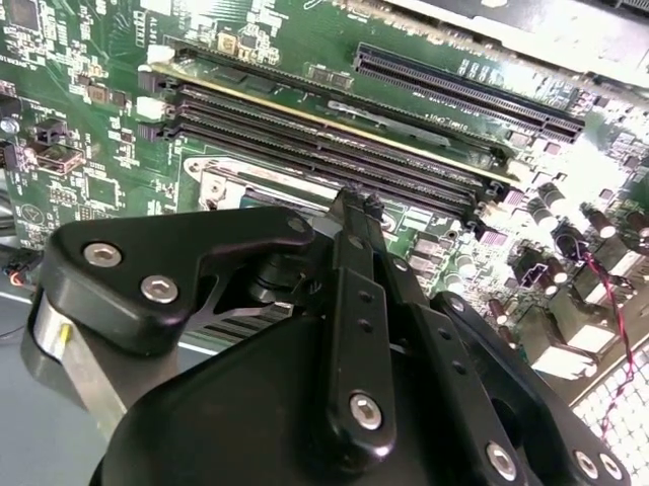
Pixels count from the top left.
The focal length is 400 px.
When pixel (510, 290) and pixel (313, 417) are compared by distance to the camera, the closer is pixel (313, 417).
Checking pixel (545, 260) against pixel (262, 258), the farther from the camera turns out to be pixel (545, 260).
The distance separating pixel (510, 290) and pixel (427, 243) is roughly 0.057 metres.
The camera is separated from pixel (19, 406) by 0.198 metres.
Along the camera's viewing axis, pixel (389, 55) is 0.149 metres out.
